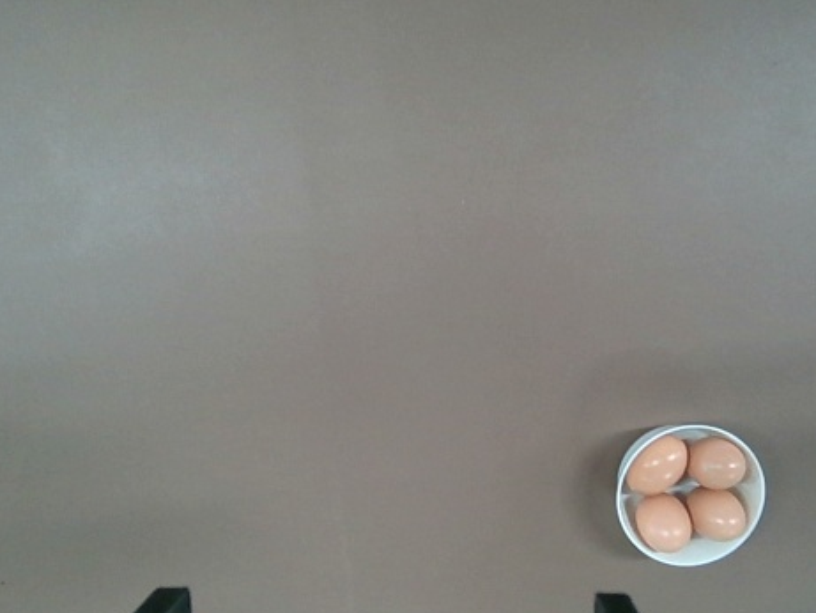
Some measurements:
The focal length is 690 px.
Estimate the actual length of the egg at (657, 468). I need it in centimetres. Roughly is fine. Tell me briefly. The estimated length of the egg at (657, 468) is 5 cm.
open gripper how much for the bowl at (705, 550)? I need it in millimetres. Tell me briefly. Edge to edge, the bowl at (705, 550) spans 115 mm.
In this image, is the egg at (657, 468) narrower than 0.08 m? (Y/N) Y.
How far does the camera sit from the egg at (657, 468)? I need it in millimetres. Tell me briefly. The distance between the lens and the egg at (657, 468) is 542 mm.
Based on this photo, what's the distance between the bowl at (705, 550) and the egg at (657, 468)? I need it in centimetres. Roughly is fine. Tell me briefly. The distance from the bowl at (705, 550) to the egg at (657, 468) is 9 cm.
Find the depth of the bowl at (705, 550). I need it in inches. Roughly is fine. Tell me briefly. The estimated depth of the bowl at (705, 550) from the camera is 22 in.
